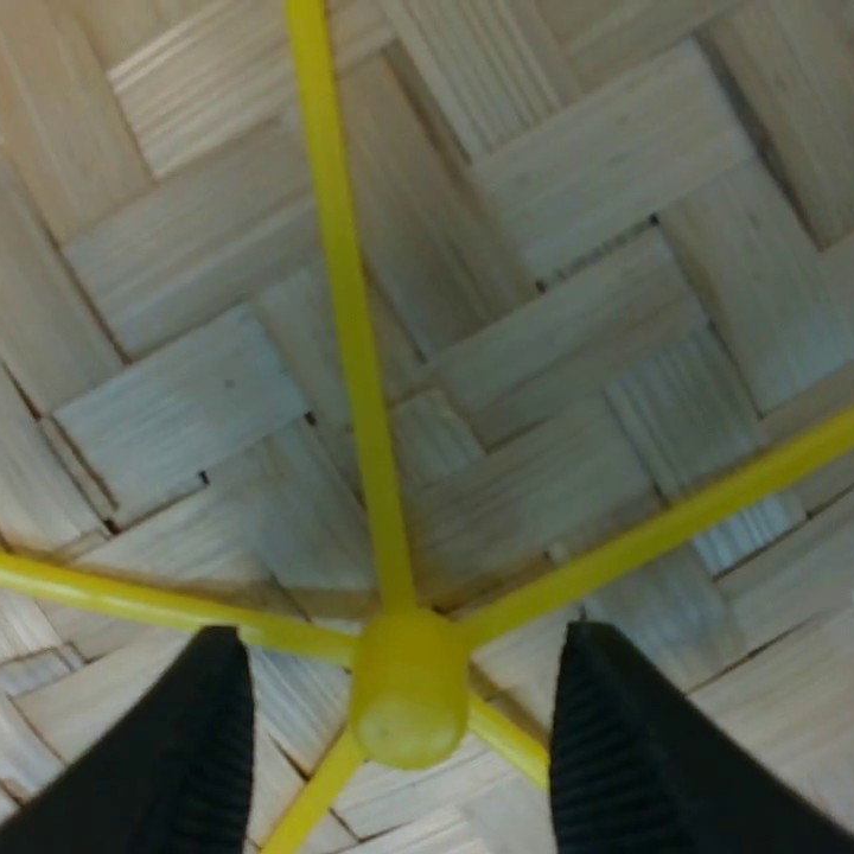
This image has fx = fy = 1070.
* **width of the little yellow knob in scene:** 1.4 cm.
